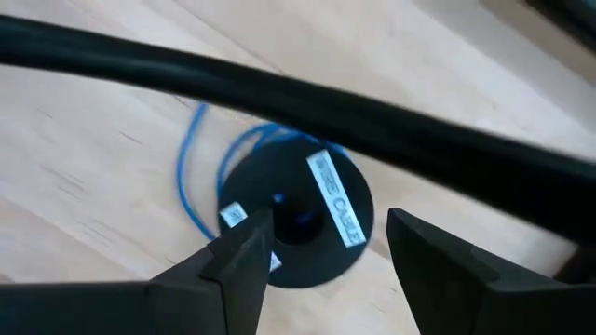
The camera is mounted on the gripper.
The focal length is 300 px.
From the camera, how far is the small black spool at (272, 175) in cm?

13.6

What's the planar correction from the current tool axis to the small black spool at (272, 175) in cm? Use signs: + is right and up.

[-2.5, 0.5]

